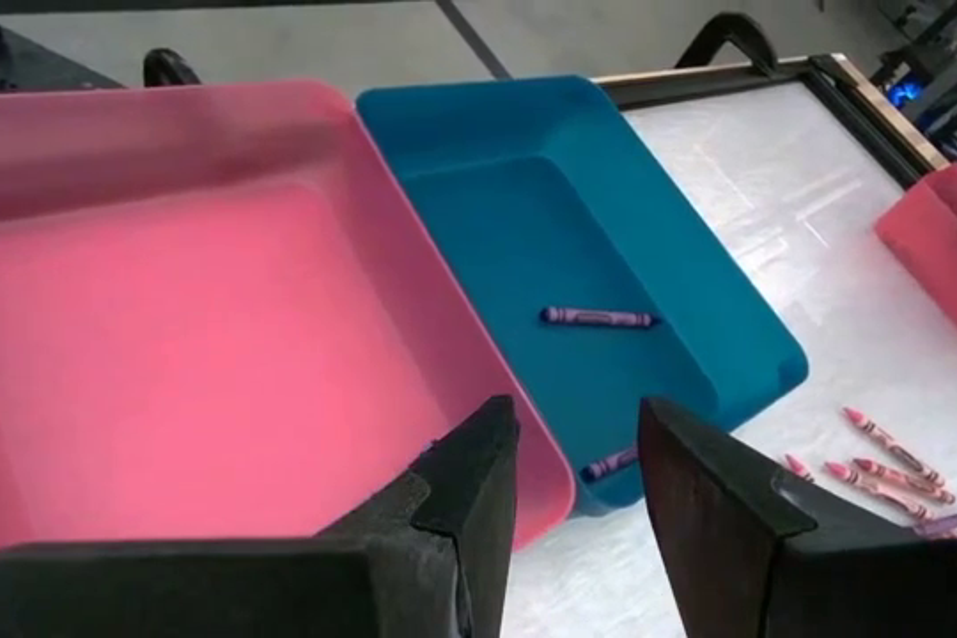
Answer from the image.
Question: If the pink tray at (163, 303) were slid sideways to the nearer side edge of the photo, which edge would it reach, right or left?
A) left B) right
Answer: A

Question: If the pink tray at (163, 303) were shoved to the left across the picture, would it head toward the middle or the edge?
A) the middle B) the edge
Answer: B

